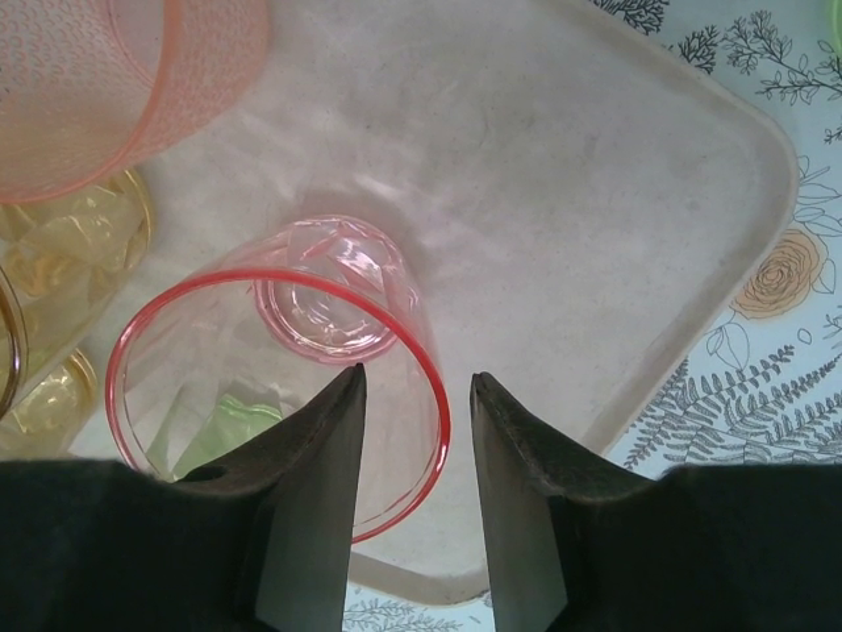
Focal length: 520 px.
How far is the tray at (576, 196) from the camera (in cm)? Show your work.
Real span: about 19.7 cm
Opposite edges: (247, 97), (637, 410)
Span in the image = sqrt((637 - 247)^2 + (410 - 97)^2) = 500 px
Distance from the camera = focal length * real span / span in the image = 520 * 19.7 / 500 = 20.5 cm
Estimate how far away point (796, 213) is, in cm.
19.6
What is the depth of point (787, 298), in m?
0.211
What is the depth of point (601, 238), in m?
0.198
